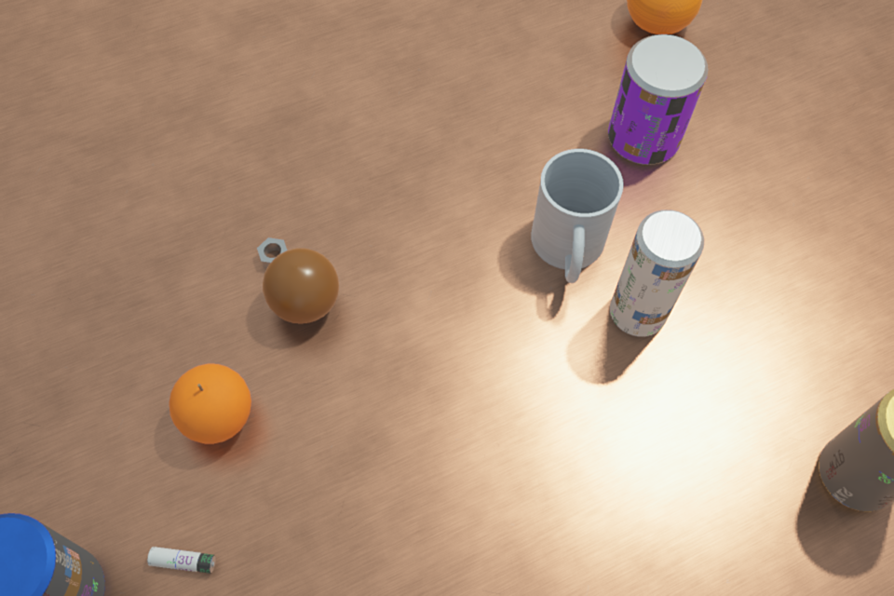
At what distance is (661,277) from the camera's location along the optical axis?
706 millimetres

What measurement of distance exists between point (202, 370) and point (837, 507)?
533mm

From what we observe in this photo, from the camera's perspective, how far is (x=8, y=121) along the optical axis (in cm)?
91.2

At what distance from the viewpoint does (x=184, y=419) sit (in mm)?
712

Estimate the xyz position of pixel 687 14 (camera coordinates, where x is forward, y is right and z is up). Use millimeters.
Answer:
(929, 251, 295)

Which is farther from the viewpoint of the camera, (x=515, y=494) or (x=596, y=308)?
(x=596, y=308)

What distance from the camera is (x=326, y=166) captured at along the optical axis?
889 millimetres

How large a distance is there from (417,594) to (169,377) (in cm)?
28.7

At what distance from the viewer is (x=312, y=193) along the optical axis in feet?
2.868

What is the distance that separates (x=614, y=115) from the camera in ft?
2.871

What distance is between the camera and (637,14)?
0.942 m

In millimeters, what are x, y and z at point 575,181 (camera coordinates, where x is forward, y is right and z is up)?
(827, 120, 108)

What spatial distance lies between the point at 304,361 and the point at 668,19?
51.5cm

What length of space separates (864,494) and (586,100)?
46.6 centimetres

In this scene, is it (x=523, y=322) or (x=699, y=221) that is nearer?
(x=523, y=322)

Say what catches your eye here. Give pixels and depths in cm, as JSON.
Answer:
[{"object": "battery", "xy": [182, 560], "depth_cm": 69.6}, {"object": "mug", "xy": [576, 193], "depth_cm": 84.3}]

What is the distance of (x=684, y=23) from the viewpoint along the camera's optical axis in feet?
3.078
